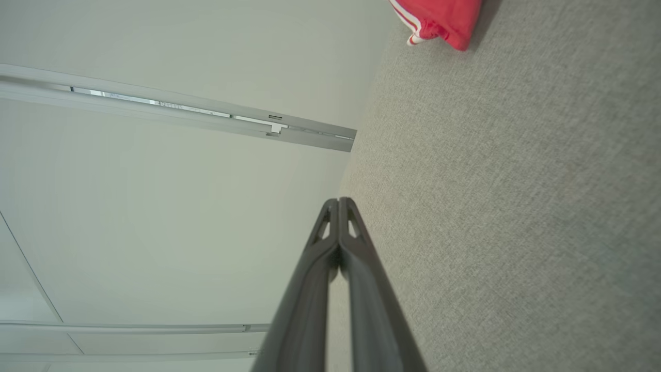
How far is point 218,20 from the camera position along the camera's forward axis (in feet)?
1.669

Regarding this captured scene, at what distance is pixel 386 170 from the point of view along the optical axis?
0.931ft

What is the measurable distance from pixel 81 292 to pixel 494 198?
1246mm

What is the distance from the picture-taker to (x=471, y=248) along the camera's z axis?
16.9cm

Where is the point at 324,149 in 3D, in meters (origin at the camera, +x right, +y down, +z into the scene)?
(-0.014, -0.099, 0.696)

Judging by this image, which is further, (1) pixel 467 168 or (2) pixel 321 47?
(2) pixel 321 47

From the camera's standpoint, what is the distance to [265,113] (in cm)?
62.0

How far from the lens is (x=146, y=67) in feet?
1.756

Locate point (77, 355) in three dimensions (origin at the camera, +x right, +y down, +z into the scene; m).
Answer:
(-1.077, 0.726, 1.018)

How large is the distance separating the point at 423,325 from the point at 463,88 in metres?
0.190

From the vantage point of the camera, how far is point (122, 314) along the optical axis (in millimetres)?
942

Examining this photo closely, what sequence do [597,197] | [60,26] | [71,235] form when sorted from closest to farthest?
[597,197] → [60,26] → [71,235]

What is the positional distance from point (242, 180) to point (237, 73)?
28.1cm

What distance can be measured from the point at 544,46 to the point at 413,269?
0.590 feet

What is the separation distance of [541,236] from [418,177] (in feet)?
0.355

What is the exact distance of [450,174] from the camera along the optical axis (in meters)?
0.193

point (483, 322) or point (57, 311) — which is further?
point (57, 311)

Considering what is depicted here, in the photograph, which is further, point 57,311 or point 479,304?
point 57,311

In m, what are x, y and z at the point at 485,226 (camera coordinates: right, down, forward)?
(0.100, 0.026, 0.161)

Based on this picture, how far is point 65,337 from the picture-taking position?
94.2 centimetres

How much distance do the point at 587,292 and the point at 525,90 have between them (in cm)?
11.1

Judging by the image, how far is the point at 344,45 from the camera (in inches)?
22.24

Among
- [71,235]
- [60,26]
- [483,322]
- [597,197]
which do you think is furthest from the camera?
[71,235]
